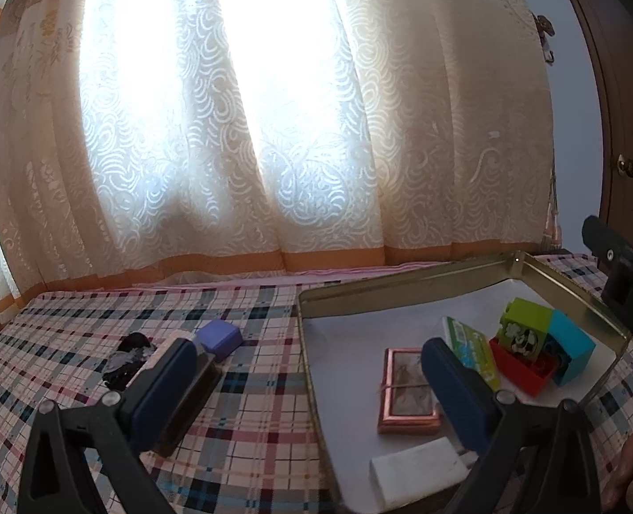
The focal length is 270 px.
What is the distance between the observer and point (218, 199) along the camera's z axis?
1.098 feet

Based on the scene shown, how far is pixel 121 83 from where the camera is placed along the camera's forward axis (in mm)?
260

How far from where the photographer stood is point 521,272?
0.27 m

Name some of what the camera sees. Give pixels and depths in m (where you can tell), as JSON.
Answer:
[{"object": "metal tray", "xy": [409, 290], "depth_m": 0.269}, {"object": "green brick", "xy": [523, 330], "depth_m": 0.152}, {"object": "tan-and-brown block", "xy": [191, 384]}, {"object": "plaid cloth", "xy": [245, 438], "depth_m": 0.158}, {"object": "red brick", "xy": [521, 368], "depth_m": 0.149}, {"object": "blue brick", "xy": [570, 346]}]

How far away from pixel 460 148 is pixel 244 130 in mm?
279

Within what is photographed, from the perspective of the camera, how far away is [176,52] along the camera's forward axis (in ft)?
0.80

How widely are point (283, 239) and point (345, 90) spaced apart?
0.21 metres

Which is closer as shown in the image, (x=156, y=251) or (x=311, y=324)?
(x=311, y=324)

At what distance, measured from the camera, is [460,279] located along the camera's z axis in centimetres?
27.7

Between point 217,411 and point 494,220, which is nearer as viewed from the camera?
point 217,411

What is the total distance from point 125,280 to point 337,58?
468mm

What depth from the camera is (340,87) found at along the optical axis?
0.884 ft

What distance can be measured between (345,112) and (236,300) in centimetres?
27.0

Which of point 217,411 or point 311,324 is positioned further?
point 311,324

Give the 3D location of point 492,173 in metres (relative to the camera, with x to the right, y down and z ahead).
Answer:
(0.251, -0.120, 0.313)

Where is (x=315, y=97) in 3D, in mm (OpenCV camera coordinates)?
(0, -187, 277)

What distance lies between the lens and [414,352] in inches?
7.65

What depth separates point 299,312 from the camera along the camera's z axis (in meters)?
0.21
